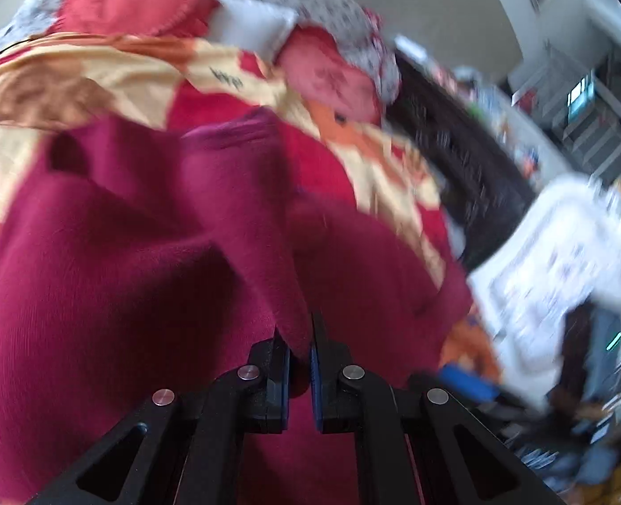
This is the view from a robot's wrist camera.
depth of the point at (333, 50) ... 0.699 metres
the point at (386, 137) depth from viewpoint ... 0.687 metres
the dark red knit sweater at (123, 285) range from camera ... 0.095 metres
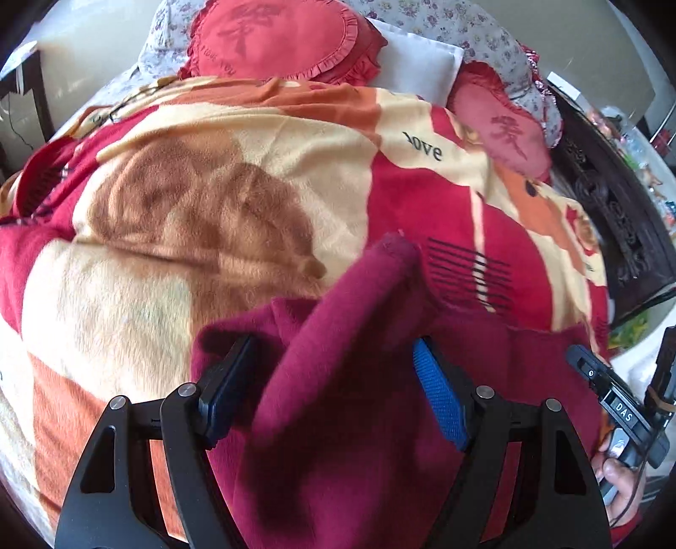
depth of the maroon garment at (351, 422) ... 0.094 metres
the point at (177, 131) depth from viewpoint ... 0.151 metres
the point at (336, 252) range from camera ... 0.204 metres
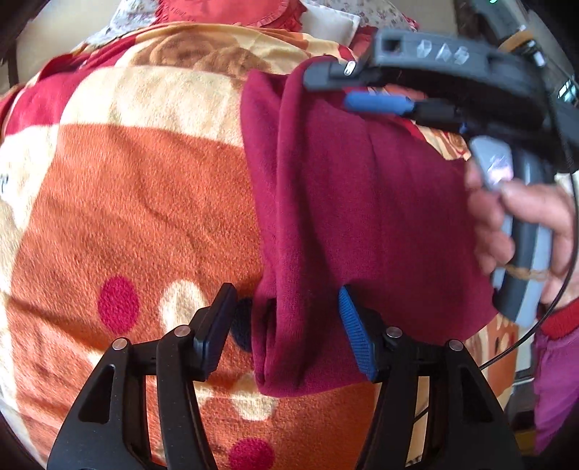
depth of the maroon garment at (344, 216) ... 0.130 metres
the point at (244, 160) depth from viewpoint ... 0.143 metres
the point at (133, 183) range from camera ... 0.114 metres
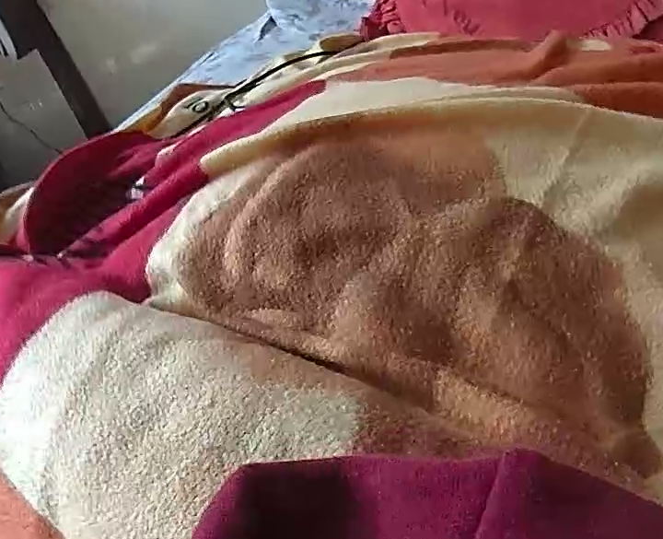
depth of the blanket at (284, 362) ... 0.165 metres
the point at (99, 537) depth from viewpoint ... 0.136 metres
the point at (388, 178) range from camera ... 0.214 metres
